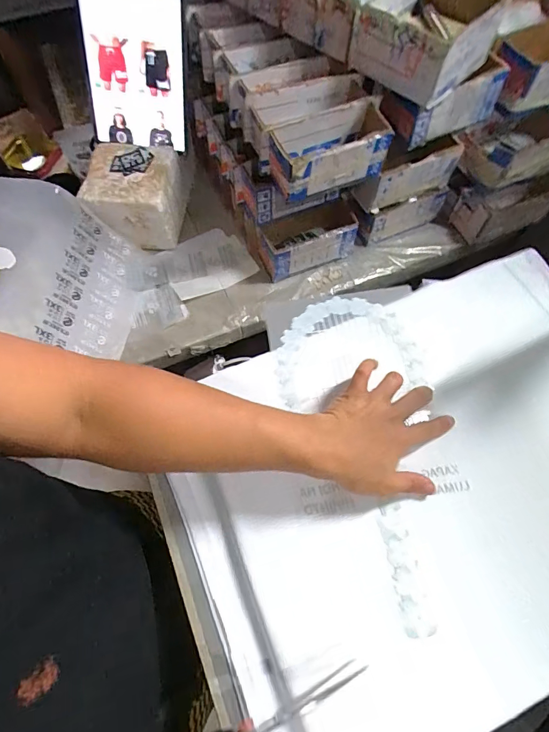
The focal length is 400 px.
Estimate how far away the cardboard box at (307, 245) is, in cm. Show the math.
Opposite edges: (259, 258), (357, 221)
Real size ≈ 18.1 cm
Size in the image = √((357 − 259)² + (258 − 221)²) = 105 px
Distance = focal length × real size / size in the image = 400 × 18.1 / 105 = 69.0 cm
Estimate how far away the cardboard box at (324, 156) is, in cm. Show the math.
Opposite edges: (270, 172), (393, 129)
Real size ≈ 18.0 cm
Size in the image = √((393 − 270)² + (172 − 129)²) = 130 px
Distance = focal length × real size / size in the image = 400 × 18.0 / 130 = 55.4 cm
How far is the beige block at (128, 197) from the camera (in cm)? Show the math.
Opposite edges: (77, 195), (189, 195)
Real size ≈ 19.9 cm
Size in the image = 189 − 77 = 112 px
Distance = focal length × real size / size in the image = 400 × 19.9 / 112 = 71.1 cm
